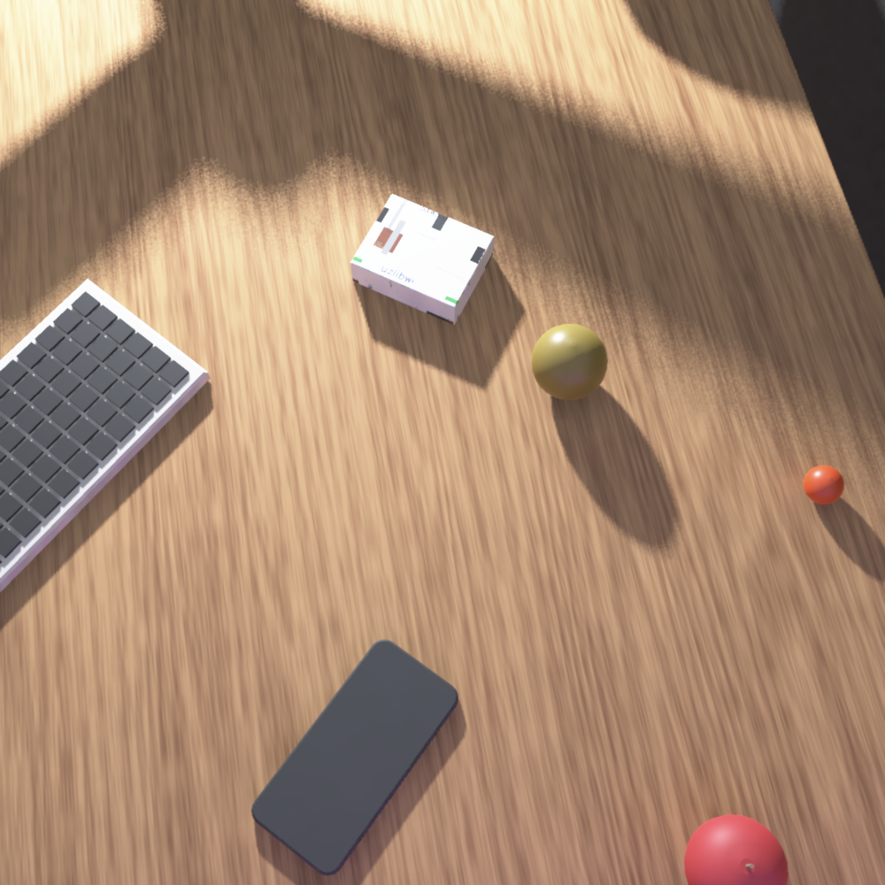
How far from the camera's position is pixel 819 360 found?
2.821 feet

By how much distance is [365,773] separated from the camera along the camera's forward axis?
28.90 inches

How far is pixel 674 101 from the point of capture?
3.133 feet

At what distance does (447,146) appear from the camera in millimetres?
937

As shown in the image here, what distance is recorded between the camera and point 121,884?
2.347 ft

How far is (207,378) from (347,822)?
343 mm

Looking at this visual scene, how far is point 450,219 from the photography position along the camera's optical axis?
87.6 cm

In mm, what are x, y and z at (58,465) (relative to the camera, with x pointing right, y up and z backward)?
(-279, -17, -808)

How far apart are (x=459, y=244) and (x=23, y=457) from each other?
364mm

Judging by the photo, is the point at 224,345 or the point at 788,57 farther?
the point at 788,57

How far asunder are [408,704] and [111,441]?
290 millimetres

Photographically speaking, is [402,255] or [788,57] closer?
[402,255]

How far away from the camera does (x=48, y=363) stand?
0.84 m

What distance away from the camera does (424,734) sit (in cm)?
74.3

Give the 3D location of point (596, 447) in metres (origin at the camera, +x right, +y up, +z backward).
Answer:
(0.116, -0.004, -0.832)

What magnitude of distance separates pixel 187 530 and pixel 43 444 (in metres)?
0.12
